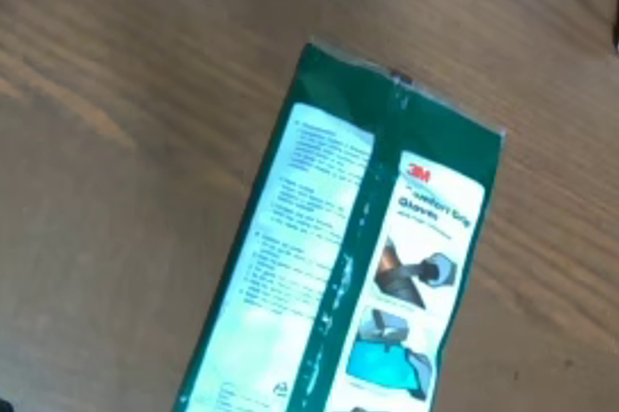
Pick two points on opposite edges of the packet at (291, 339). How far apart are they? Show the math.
Physical size ≈ 13.0 cm
Edge pixels: (213, 313), (435, 388)
Size in the image = √((435 − 213)² + (388 − 313)²) = 234 px
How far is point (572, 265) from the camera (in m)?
0.471
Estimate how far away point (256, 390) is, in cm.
37.7
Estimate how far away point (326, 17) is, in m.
0.450
